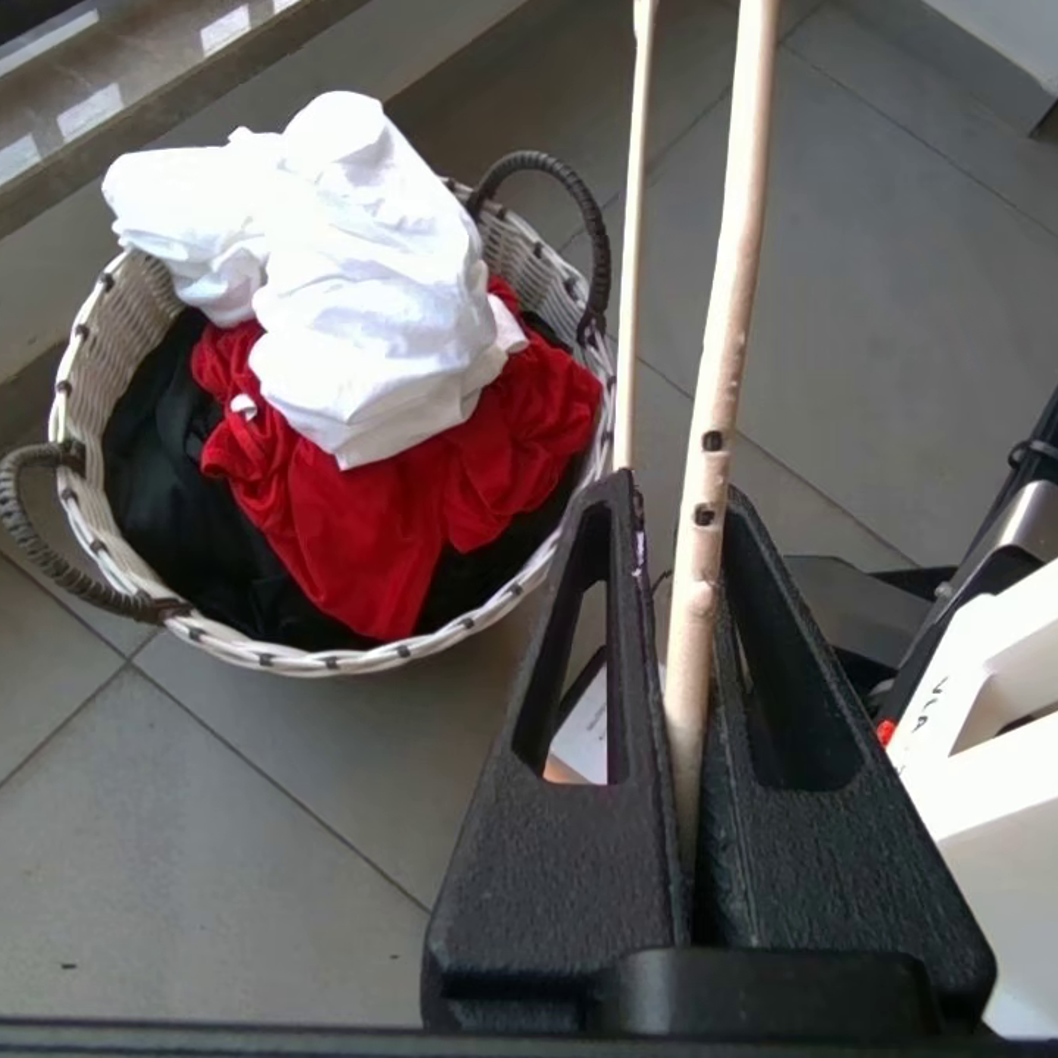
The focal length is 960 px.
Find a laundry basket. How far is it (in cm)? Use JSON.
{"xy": [131, 310], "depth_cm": 68.7}
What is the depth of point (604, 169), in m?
1.277
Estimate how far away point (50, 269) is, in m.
0.864
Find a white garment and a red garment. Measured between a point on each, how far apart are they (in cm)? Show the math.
White garment: at (307, 229), depth ≈ 56.8 cm
Red garment: at (359, 523), depth ≈ 64.1 cm
Offset in the image plane ≈ 17.4 cm
Depth offset = 64.1 − 56.8 = 7.3 cm
Distance = √(offset in the image plane² + depth offset²) = √(17.4² + 7.3²) = 18.9 cm
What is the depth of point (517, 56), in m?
1.311
